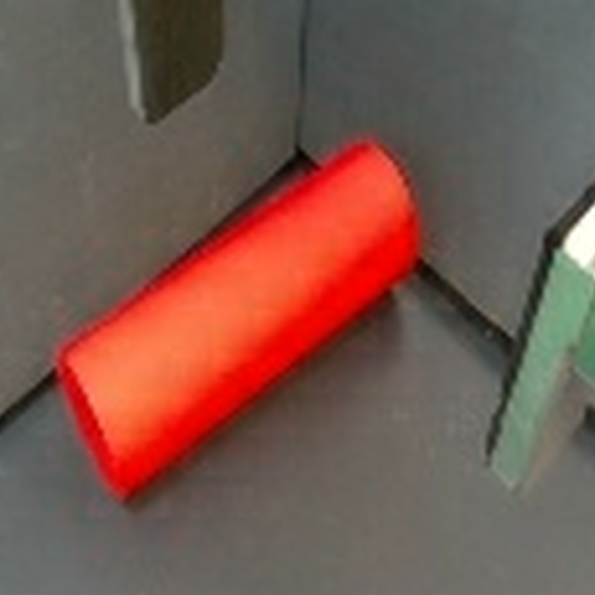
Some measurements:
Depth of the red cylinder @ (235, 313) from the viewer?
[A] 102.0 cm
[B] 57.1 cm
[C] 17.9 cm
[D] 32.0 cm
[D] 32.0 cm

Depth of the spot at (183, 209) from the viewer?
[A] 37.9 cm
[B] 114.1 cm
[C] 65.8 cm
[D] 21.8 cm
[A] 37.9 cm

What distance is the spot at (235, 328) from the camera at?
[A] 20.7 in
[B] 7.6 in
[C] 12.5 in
[C] 12.5 in

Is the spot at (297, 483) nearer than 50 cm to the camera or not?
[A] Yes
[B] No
[A] Yes

